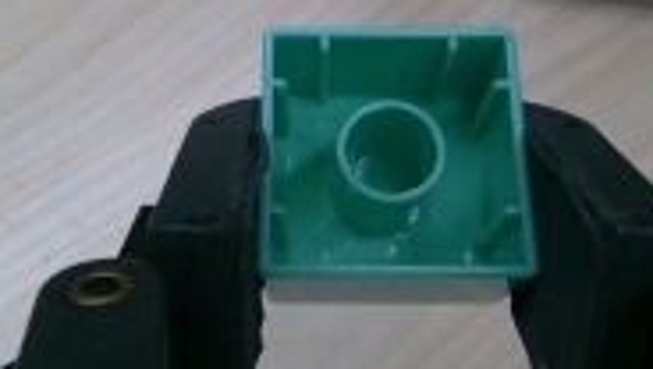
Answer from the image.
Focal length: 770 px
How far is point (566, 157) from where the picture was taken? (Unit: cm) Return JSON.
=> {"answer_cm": 9.0}
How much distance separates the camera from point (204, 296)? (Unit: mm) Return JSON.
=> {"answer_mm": 78}
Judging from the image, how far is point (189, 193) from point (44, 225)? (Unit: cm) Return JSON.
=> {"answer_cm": 13.2}
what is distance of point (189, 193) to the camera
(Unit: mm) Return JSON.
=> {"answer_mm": 83}
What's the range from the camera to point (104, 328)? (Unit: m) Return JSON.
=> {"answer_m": 0.067}
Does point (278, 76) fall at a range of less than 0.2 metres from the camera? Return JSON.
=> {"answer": true}
